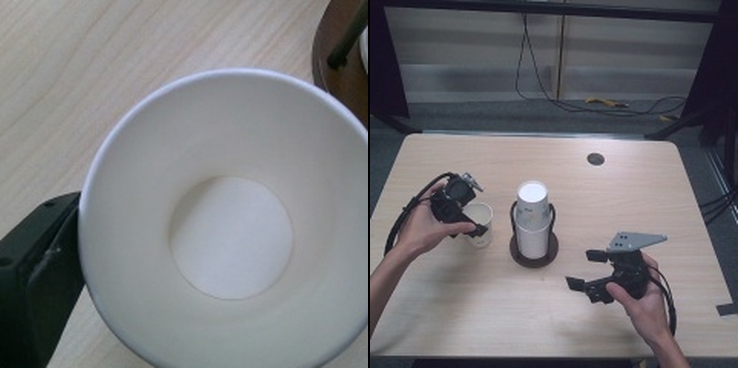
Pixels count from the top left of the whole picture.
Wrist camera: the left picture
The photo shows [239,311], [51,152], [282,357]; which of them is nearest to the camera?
[282,357]

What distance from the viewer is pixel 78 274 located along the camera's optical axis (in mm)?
83

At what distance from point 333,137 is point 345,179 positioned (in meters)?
0.011

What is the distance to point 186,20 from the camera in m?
0.182

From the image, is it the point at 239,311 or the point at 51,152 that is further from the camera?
the point at 51,152

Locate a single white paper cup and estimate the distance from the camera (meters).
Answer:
[235, 231], 0.115 meters

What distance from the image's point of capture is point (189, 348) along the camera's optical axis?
0.084 m

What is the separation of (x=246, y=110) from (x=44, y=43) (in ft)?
0.444

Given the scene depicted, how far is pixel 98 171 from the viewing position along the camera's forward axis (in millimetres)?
83

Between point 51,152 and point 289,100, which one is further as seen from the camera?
point 51,152

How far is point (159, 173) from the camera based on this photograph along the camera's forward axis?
99 mm

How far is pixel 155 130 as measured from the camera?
0.089 m

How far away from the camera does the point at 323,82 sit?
164mm

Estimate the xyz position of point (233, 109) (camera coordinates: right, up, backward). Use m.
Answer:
(0.012, 0.019, -0.092)

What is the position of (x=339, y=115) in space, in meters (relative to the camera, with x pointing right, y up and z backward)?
(0.035, 0.015, -0.082)

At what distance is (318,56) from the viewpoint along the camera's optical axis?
0.545 ft

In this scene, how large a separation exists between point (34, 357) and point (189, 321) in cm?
3.9

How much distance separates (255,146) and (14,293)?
0.225 ft
